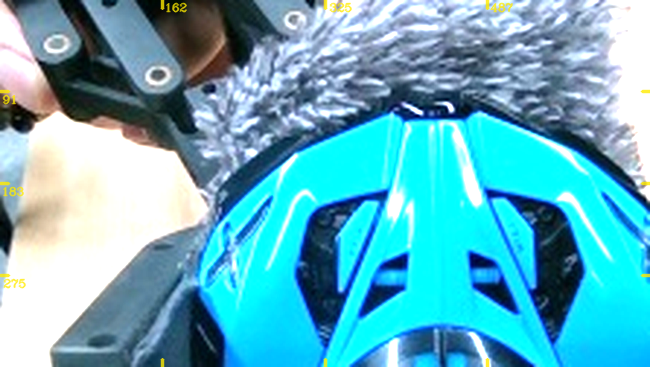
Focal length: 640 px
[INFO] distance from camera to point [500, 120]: 76 mm.
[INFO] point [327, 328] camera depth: 72 mm.
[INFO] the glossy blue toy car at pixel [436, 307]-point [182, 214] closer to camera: The glossy blue toy car at pixel [436, 307].
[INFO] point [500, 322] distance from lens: 69 mm.
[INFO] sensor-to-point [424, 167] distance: 74 mm.
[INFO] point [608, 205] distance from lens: 73 mm.
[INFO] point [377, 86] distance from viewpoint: 88 mm.
